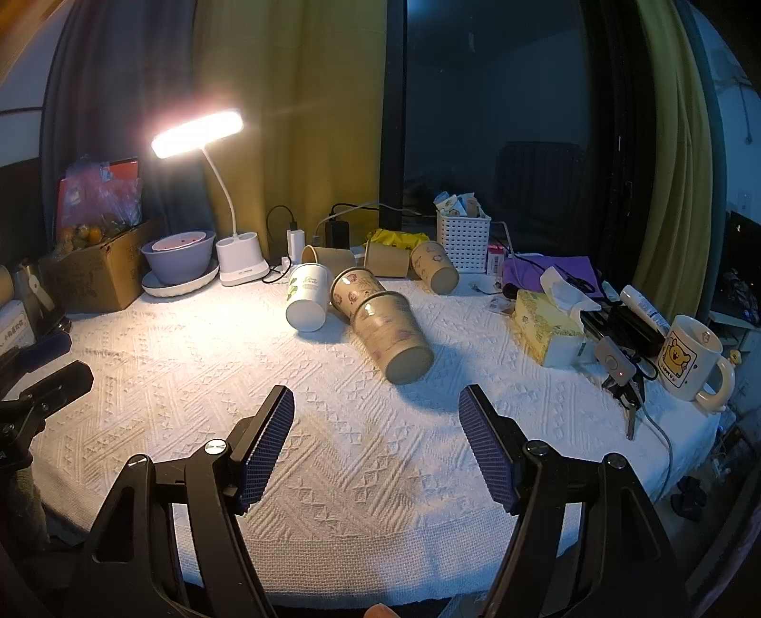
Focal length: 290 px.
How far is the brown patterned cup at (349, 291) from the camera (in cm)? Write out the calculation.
True span ~ 6.7 cm
Edges: (333, 306), (372, 273)
Span in the image = sqrt((372 - 333)**2 + (306 - 273)**2) = 51 px
Distance = focal length * true span / span in the image = 290 * 6.7 / 51 = 38.1 cm
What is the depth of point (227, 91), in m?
0.377
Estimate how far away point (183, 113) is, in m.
0.379
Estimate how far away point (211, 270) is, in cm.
52.2
